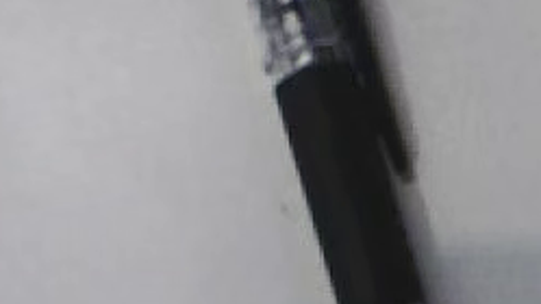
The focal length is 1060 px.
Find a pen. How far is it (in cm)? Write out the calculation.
Position in the image: (320, 51)
Edge pixels: (327, 268), (410, 244)
Size in the image = √((410 − 327)² + (268 − 244)²) = 86 px
Real size ≈ 1.0 cm
Distance from the camera = focal length × real size ÷ size in the image = 1060 × 1.0 ÷ 86 = 12.3 cm
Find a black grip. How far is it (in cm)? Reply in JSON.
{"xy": [348, 190], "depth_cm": 12.2}
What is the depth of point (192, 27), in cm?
13.4
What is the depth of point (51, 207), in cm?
13.4
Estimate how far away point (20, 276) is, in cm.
13.4
